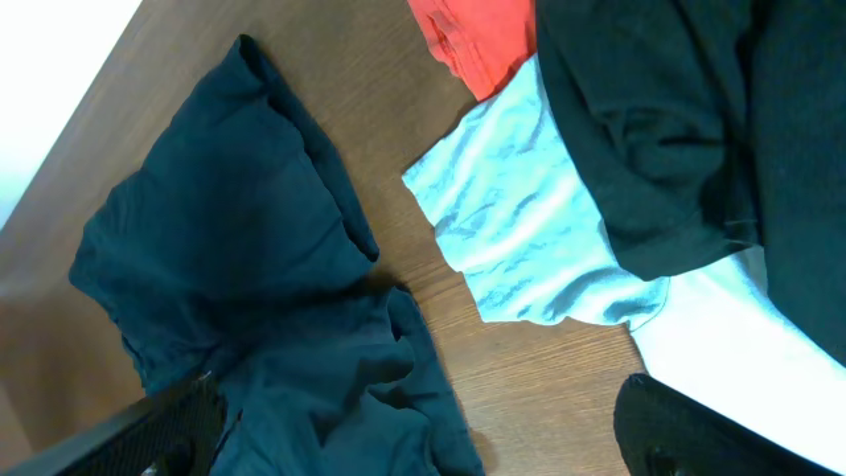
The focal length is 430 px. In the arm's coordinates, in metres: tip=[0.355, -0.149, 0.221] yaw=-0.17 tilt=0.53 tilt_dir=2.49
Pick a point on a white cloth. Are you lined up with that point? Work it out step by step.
White cloth: at (740, 345)
Where the gripper would land: (572, 234)
Offset right in the picture ≈ 0.100 m
Offset up in the picture ≈ -0.059 m
Picture right, in the arm's axes = (cos(yaw), sin(yaw)) = (cos(-0.17), sin(-0.17)) = (0.986, -0.169)
Picture up, in the arm's axes = (-sin(yaw), cos(yaw)) = (0.169, 0.986)
Move = offset right × picture right + offset up × picture up = 0.100 × (0.986, -0.169) + (-0.059) × (0.169, 0.986) = (0.089, -0.075) m
Goal = tip + move = (0.355, -0.149) + (0.089, -0.075) = (0.444, -0.224) m
Distance to move = √(0.089² + (-0.075)²) = 0.116 m
Lined up (within 0.02 m)? 0.116 ≥ 0.02, so no
